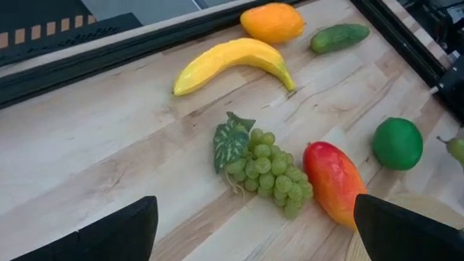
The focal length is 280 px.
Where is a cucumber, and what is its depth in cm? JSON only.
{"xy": [341, 36], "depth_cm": 50.7}
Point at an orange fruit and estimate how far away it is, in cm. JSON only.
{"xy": [272, 22], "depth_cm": 42.9}
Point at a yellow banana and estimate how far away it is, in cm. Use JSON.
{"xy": [244, 51], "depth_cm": 39.4}
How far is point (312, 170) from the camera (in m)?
0.354
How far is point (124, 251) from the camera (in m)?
0.080
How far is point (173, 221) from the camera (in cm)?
29.5
